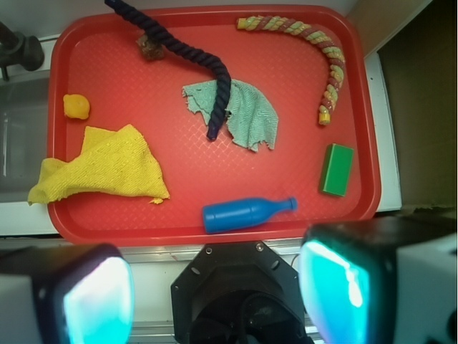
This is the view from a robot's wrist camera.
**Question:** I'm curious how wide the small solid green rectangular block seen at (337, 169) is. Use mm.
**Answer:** Something like 38 millimeters.

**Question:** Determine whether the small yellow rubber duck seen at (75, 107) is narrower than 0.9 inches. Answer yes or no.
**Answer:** no

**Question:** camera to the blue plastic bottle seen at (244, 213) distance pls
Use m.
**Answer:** Around 0.285 meters.

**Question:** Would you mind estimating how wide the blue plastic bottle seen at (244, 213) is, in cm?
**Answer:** It measures about 3.4 centimeters.

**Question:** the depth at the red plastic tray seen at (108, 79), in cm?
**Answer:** Depth: 32.4 centimeters.

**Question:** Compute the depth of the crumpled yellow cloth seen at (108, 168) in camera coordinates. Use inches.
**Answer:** Approximately 11.3 inches.

